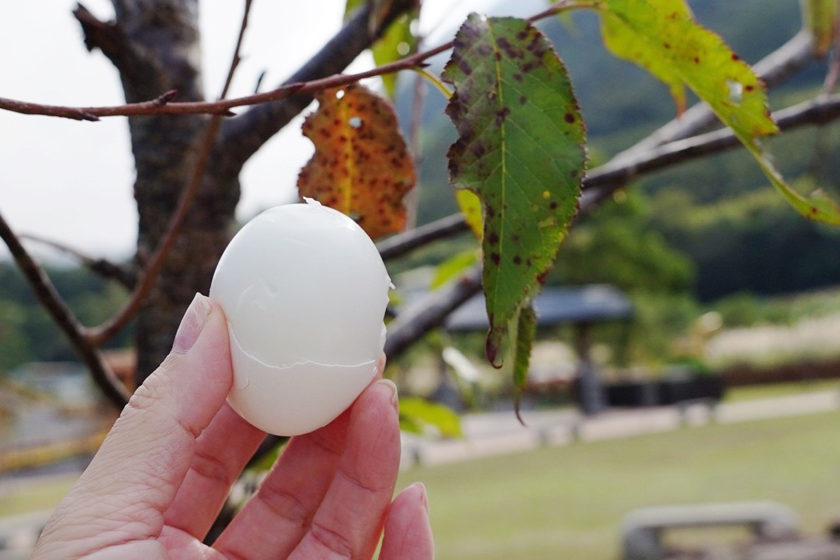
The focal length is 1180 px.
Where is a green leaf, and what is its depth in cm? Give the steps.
Location: (513, 155)
Edge pixels: (496, 364), (505, 18)
Size in pixels = √((505 − 496)² + (364 − 18)²) = 346 px
Actual size ≈ 9.5 cm
Depth = focal length × actual size / size in pixels = 1180 × 9.5 / 346 = 32.4 cm
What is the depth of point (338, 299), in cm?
41.5
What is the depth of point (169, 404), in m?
0.386
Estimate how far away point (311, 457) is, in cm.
47.3
